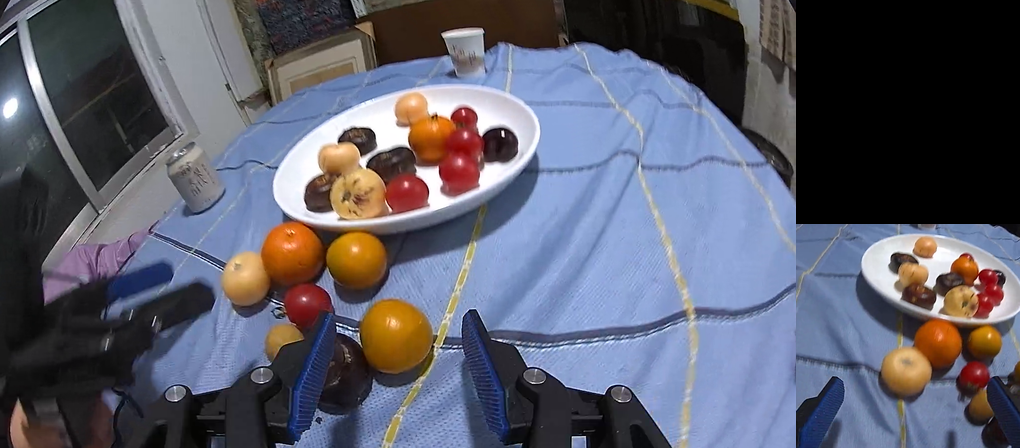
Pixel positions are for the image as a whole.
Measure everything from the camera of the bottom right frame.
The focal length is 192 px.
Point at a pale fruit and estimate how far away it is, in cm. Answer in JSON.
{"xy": [907, 371], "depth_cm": 15.3}
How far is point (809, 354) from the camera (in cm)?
18.0
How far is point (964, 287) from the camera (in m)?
0.217
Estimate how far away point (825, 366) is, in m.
0.174
